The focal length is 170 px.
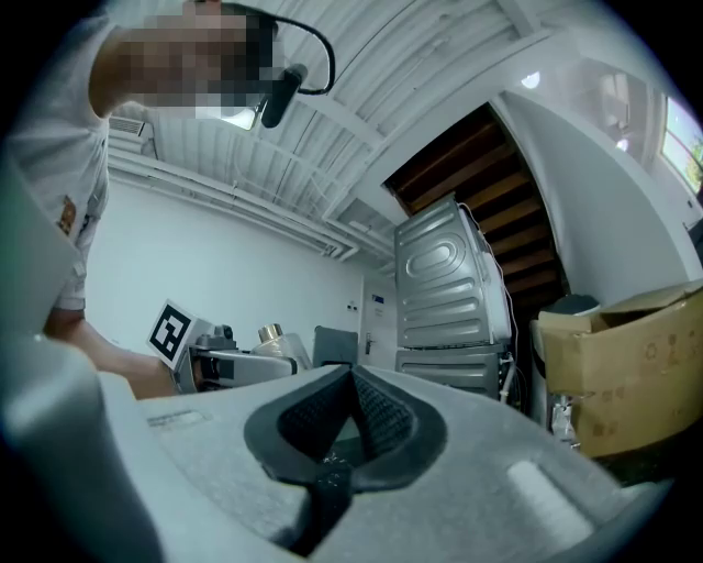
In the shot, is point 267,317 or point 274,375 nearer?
point 274,375

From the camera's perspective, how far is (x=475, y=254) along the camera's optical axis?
2.203 feet

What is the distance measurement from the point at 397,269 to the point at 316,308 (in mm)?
1488

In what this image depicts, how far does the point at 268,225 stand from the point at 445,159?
7.081 feet

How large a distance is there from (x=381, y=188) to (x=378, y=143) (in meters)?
0.448

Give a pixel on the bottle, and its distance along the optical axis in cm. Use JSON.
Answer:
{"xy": [272, 333], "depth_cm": 18.0}

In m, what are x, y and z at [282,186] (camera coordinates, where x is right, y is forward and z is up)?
(-0.882, 1.830, 1.184)

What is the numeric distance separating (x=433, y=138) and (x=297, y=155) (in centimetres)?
123.6

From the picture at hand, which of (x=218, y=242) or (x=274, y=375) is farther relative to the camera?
(x=218, y=242)

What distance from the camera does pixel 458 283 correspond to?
0.693 metres

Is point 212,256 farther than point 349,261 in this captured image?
No

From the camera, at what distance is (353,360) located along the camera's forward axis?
2.109 m

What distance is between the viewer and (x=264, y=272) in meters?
1.952

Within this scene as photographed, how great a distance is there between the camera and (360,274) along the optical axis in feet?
9.504

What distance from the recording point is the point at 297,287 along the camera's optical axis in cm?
215.2

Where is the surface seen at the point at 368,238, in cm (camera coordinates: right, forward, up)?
(21.3, 224.8, 59.0)

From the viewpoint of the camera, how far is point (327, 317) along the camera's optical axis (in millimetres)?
2280

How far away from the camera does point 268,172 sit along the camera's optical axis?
1.644 m
